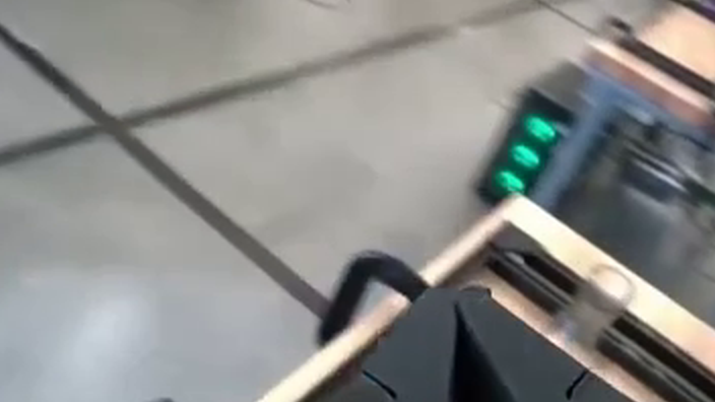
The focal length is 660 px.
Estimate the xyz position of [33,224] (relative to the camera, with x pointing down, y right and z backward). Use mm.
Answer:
(60, -828, -1735)

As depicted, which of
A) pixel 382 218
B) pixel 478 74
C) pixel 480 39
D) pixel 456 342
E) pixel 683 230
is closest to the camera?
pixel 456 342

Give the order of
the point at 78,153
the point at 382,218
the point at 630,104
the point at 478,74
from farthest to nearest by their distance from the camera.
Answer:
1. the point at 478,74
2. the point at 382,218
3. the point at 78,153
4. the point at 630,104

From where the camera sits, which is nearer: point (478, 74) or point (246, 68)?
point (246, 68)

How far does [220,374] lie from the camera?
1.554 meters

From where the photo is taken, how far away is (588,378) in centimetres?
7.1

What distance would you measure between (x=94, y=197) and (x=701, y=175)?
2.322 metres

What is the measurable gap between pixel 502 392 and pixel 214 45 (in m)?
2.890

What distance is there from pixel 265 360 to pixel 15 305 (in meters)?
0.577

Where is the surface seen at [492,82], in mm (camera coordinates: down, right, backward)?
(-639, 731, -3511)

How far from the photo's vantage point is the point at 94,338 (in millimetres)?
1530

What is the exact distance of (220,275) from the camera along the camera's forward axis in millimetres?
1808

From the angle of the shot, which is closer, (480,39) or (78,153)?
(78,153)

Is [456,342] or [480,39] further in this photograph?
[480,39]

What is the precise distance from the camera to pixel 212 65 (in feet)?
8.769

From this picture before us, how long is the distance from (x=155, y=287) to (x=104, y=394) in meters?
0.335

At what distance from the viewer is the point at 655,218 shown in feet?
8.951

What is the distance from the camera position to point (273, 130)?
2.462 metres

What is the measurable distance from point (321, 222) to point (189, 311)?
0.584m

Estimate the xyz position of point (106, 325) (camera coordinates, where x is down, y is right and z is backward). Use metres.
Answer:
(0.291, -0.582, -1.566)

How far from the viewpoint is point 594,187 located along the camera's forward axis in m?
2.762

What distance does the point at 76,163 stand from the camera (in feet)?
6.465

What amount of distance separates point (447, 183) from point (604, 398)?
2513 mm
